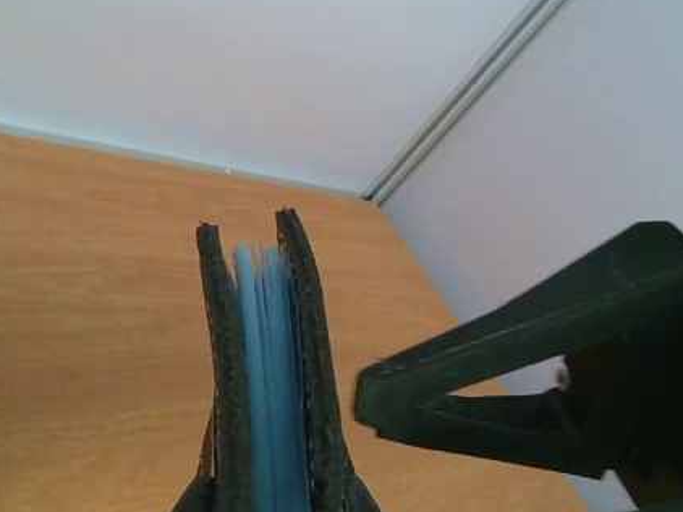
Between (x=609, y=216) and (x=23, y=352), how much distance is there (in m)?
0.690

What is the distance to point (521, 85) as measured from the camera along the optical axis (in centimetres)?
90.7

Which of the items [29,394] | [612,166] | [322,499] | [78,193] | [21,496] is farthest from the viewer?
[612,166]

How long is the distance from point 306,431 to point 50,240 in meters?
0.504

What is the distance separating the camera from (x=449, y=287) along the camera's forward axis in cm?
95.0

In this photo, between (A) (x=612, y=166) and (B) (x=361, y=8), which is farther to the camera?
(A) (x=612, y=166)

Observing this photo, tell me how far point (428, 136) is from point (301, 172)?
204 mm

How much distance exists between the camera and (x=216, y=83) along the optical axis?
708 mm

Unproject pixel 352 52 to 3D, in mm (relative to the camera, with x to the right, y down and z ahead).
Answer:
(11, -245, 783)

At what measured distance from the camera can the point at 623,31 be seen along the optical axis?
82.8 cm

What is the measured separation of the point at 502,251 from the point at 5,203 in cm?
64.1

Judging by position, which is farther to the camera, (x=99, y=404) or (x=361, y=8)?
(x=361, y=8)

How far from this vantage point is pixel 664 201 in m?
0.785

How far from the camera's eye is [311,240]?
80.1 centimetres

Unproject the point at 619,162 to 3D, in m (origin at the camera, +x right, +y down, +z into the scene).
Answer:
(0.337, -0.113, 0.821)

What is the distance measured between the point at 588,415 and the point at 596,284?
0.124 ft

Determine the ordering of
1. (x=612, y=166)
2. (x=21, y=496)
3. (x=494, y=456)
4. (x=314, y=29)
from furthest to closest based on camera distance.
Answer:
(x=612, y=166)
(x=314, y=29)
(x=21, y=496)
(x=494, y=456)

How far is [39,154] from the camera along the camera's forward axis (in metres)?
0.585

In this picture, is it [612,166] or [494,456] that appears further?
[612,166]

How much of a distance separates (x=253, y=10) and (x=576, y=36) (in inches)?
17.41

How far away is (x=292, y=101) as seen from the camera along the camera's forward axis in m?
0.793

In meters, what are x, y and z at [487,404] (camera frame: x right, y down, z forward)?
(0.036, 0.036, 0.158)

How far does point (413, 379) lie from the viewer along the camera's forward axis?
13.6 cm
